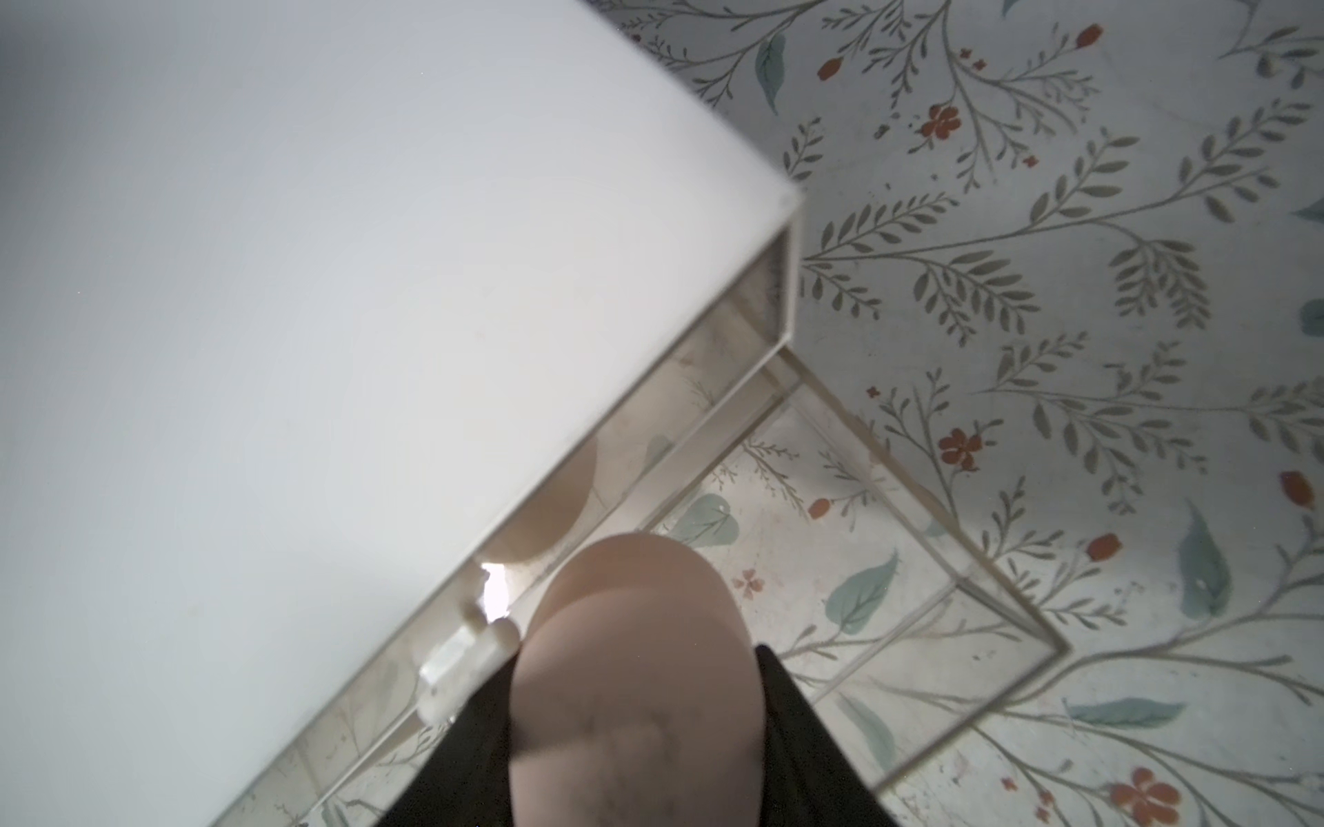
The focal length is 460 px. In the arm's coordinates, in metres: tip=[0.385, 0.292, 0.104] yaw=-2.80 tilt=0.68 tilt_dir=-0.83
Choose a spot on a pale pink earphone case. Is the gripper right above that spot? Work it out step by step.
Pale pink earphone case: pixel (636, 665)
Spot straight below the gripper: (644, 669)
Offset right in the picture ≈ 0.006 m
Offset up in the picture ≈ 0.010 m
Picture right, in the arm's axes = (cos(yaw), sin(yaw)) = (cos(-2.80), sin(-2.80)) = (-0.942, -0.335)
Picture up, in the arm's axes = (-sin(yaw), cos(yaw)) = (0.335, -0.942)
Move = offset right × picture right + offset up × picture up = 0.006 × (-0.942, -0.335) + 0.010 × (0.335, -0.942) = (-0.002, -0.011) m
Target = tip + move = (0.385, 0.292) + (-0.002, -0.011) = (0.383, 0.281) m
Length of the move = √((-0.002)² + (-0.011)²) = 0.011 m
Lined up (within 0.02 m)? 0.011 < 0.02, so yes
